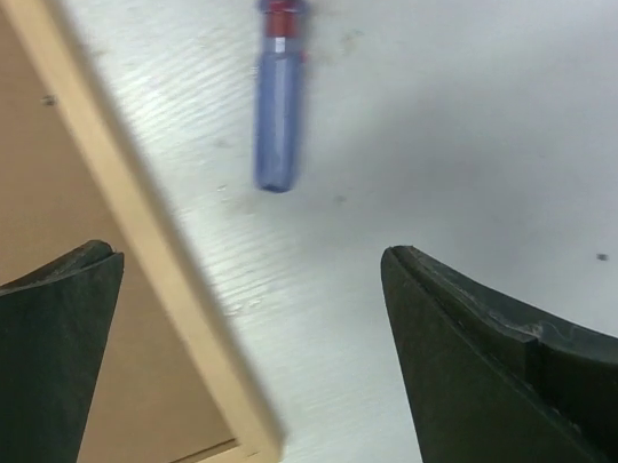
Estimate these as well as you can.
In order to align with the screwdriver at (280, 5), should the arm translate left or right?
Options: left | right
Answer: right
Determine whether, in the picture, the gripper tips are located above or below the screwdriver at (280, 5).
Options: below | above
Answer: below
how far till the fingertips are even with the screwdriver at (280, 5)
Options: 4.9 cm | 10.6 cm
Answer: 10.6 cm
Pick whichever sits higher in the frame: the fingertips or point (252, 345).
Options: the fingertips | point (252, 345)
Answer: the fingertips
